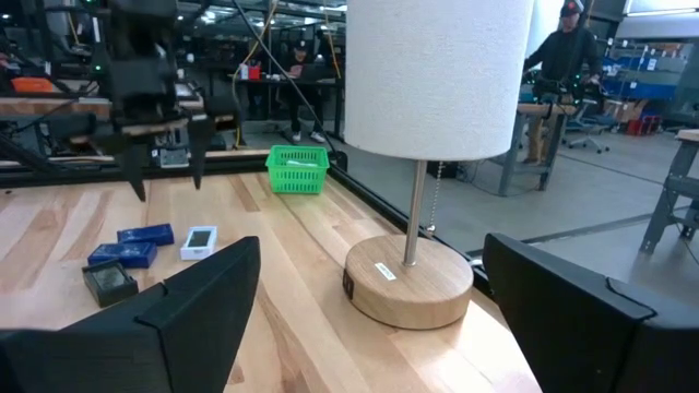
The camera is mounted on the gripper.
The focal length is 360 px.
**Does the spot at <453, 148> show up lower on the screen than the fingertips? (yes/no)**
No.

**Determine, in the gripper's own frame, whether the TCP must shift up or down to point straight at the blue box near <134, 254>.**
The gripper should go down.

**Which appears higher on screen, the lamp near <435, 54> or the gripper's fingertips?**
In the photo, the lamp near <435, 54> appears higher than the gripper's fingertips.

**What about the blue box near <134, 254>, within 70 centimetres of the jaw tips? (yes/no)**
yes

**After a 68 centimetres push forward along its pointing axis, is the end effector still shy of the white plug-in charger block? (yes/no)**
no

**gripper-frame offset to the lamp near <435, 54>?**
It's 5.3 centimetres right, 6.2 centimetres up and 17.7 centimetres forward.

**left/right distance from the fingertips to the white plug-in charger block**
18.9 centimetres left, approximately.

